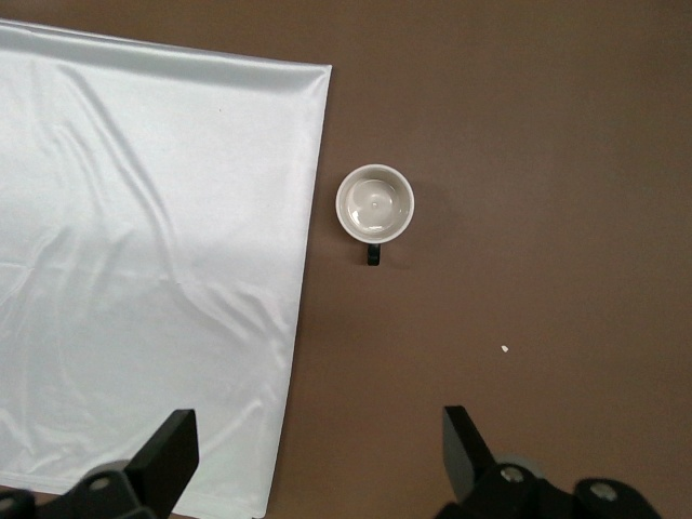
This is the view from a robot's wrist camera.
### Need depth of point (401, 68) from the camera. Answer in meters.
0.569

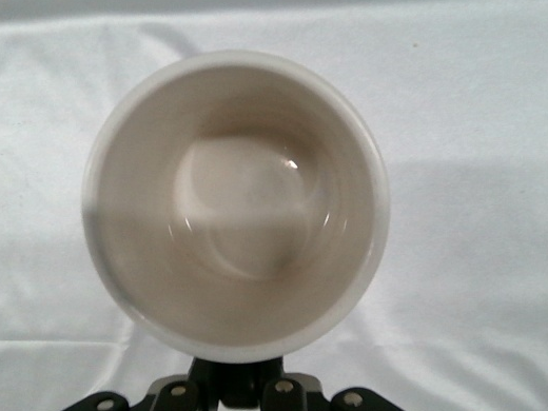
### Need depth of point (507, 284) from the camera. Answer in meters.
0.337

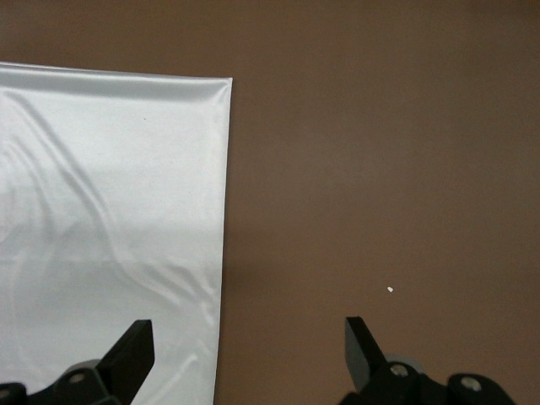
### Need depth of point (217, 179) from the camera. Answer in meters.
0.574

